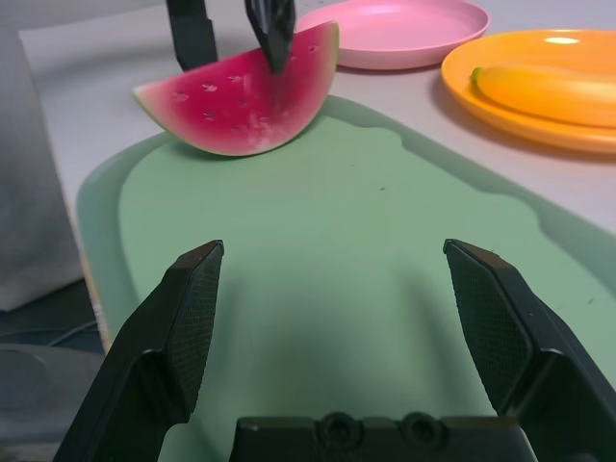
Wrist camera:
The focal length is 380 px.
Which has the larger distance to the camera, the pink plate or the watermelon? the pink plate
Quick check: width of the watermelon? around 59 mm
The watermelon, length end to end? around 116 mm
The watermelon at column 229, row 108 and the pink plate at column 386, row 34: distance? around 232 mm
